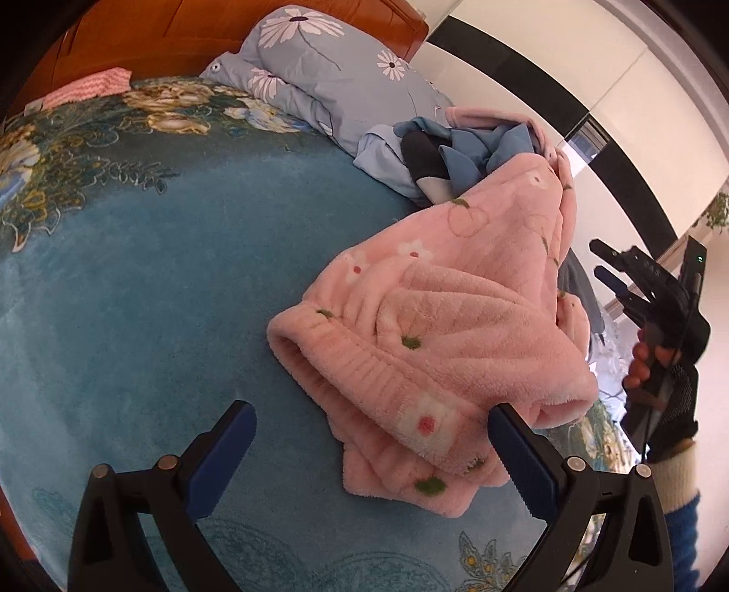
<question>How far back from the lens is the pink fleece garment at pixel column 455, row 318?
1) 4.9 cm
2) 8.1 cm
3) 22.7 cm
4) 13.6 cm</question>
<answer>4</answer>
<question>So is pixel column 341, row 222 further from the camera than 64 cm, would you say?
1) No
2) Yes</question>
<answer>1</answer>
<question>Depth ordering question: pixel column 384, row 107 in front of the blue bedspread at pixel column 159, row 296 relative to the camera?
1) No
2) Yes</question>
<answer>1</answer>
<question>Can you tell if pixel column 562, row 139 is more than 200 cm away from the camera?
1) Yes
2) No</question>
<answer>2</answer>
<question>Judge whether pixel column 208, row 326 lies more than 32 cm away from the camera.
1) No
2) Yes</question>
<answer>1</answer>
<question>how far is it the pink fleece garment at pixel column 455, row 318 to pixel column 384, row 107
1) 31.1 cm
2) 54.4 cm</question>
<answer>2</answer>
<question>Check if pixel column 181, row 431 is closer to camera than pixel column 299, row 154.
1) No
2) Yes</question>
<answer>2</answer>
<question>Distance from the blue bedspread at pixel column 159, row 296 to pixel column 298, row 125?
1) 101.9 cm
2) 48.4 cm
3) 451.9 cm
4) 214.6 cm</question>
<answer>2</answer>
